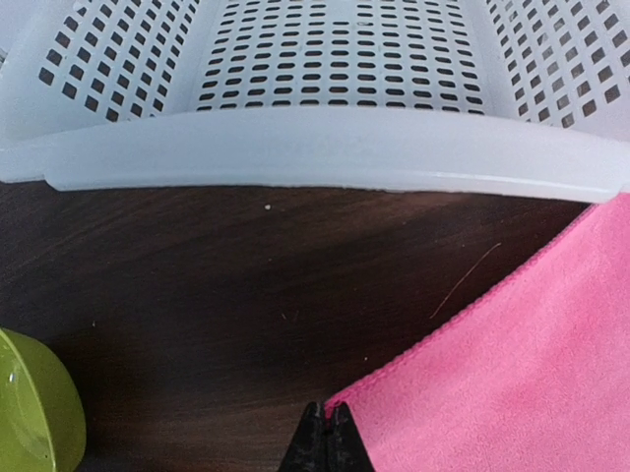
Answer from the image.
[request] Camera distance of the spot at pixel x=354, y=237?
A. 23.4 centimetres B. 16.3 centimetres C. 33.6 centimetres
[reply] B
[request] What's the distance from my viewpoint to the spot at pixel x=292, y=428?
A. 37.9 centimetres B. 23.7 centimetres C. 14.8 centimetres
[reply] C
[request] distance from the spot at pixel x=292, y=428 to the spot at pixel x=499, y=442?
A. 22.5 centimetres B. 7.6 centimetres C. 10.9 centimetres D. 15.6 centimetres
[reply] C
[request] how much behind the spot at pixel x=172, y=170 is the spot at pixel x=499, y=442
A. 7.5 centimetres B. 4.0 centimetres
[reply] A
[request] The spot at pixel x=172, y=170 from the spot at pixel x=403, y=15, distance?
A. 13.4 centimetres B. 20.2 centimetres
[reply] B
